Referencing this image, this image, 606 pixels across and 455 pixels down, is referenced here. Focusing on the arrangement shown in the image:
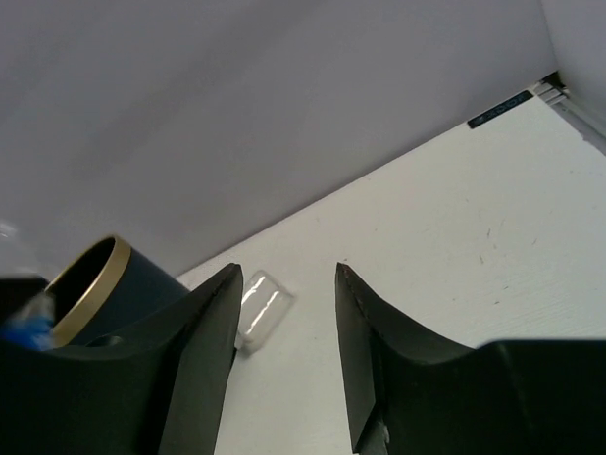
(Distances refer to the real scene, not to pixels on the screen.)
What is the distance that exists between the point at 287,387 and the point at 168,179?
51.8 cm

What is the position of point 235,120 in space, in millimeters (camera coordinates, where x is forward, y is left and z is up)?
(744, 130, 207)

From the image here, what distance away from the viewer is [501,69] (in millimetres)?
668

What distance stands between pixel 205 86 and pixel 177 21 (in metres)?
0.11

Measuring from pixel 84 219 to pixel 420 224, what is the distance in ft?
2.53

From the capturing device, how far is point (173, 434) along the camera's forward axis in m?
0.07

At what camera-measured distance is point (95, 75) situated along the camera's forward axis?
0.69 metres

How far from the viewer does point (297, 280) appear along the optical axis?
2.302ft

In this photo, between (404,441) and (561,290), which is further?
(561,290)

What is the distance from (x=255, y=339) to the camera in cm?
64.8

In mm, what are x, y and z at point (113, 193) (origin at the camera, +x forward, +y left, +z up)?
(863, 428, 76)

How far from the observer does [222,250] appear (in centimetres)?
96.5

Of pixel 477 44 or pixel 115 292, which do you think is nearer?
pixel 115 292

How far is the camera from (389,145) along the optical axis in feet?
2.52

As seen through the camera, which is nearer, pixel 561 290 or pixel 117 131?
pixel 561 290

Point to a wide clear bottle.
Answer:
(257, 308)

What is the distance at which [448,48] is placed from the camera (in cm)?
65.0

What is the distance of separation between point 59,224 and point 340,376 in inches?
31.22
